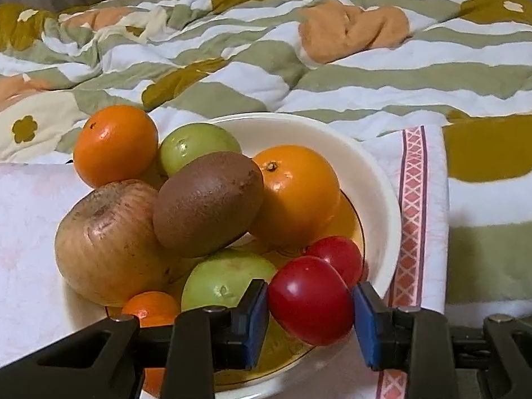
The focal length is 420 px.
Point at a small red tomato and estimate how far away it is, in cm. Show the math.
Location: (309, 300)
Endpoints: (284, 266), (339, 338)
Apparent size = √((339 - 284)² + (338 - 266)²) = 91 px
Actual size ≈ 3.1 cm
Distance = focal length · actual size / apparent size = 420 · 3.1 / 91 = 14.3 cm
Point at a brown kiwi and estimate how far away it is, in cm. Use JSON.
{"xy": [210, 204], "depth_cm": 17.8}
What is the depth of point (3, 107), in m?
0.816
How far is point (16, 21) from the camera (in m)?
0.968
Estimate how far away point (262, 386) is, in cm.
15.8
